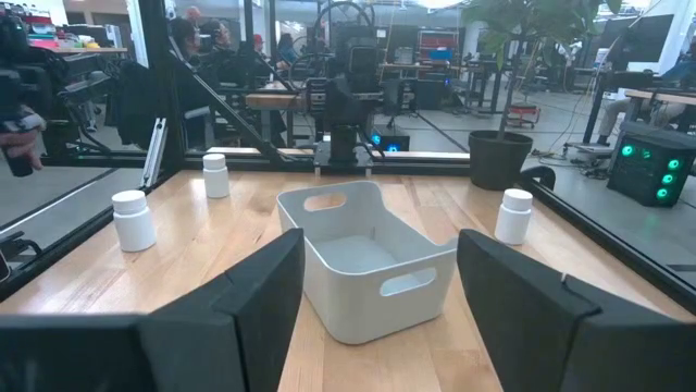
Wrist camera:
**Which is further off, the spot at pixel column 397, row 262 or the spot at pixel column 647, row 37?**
the spot at pixel column 647, row 37

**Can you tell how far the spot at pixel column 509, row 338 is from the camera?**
0.079 metres

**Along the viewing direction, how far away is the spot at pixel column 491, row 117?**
4.762 metres

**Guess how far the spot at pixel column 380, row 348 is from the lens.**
0.313 metres

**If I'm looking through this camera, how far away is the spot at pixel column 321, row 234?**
0.469 metres

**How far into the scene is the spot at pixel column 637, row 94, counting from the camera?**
3.148 metres

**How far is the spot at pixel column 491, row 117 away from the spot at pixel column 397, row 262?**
4.862 metres

